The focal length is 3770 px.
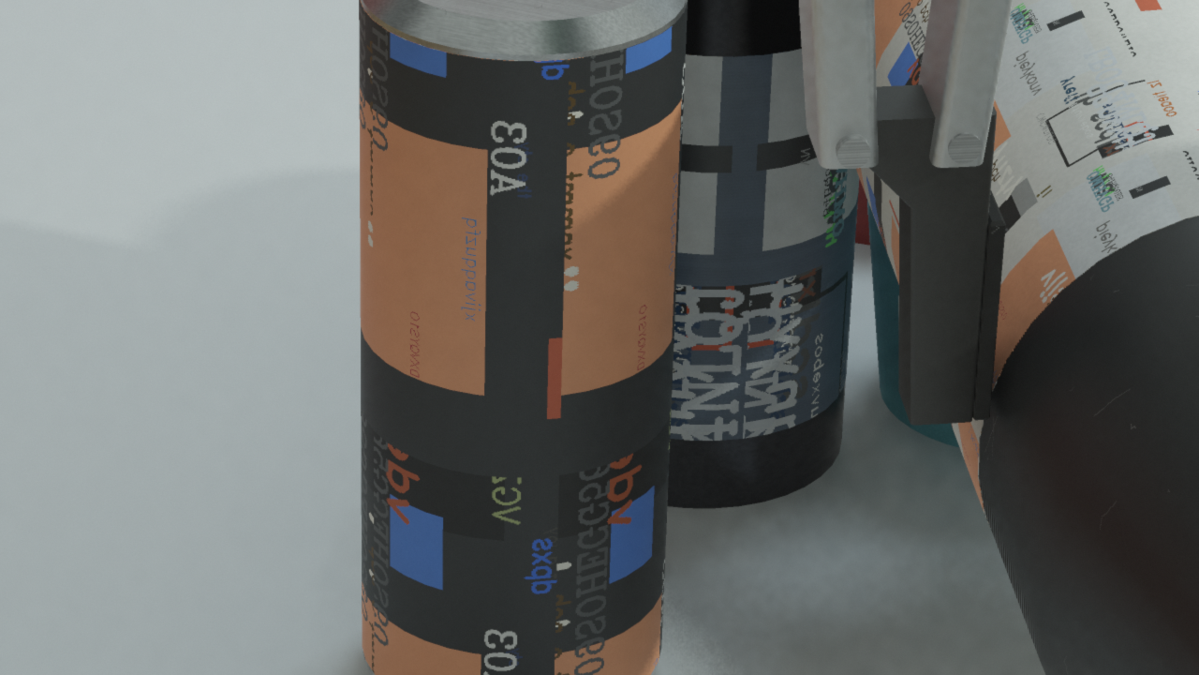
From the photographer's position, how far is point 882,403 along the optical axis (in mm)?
758

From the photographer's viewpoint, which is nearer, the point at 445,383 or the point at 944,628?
the point at 445,383

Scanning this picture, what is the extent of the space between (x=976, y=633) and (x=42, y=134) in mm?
280

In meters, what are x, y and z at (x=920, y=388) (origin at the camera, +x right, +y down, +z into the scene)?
(0.045, 0.007, 0.525)

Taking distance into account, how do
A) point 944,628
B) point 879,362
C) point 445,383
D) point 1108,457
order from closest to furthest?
point 1108,457 < point 445,383 < point 944,628 < point 879,362

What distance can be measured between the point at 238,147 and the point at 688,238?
191 mm

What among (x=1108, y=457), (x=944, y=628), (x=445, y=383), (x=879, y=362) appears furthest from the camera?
(x=879, y=362)

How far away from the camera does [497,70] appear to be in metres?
0.587

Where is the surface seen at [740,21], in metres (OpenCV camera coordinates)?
(0.025, -0.056, 0.672)

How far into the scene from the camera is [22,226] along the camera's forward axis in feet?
2.680

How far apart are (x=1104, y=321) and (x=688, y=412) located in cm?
20.3

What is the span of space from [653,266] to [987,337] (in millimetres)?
105

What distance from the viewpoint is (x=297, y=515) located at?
714 mm

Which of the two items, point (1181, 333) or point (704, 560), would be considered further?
point (704, 560)

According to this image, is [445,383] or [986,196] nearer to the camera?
[986,196]

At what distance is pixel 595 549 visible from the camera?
0.633m

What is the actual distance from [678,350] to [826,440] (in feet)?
0.140

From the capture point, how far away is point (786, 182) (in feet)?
2.265

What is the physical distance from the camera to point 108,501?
716mm

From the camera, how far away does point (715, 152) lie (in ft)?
2.243

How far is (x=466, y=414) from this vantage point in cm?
61.7

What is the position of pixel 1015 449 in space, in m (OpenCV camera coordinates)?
(0.058, 0.015, 0.520)

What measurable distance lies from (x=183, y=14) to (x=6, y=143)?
0.082 meters
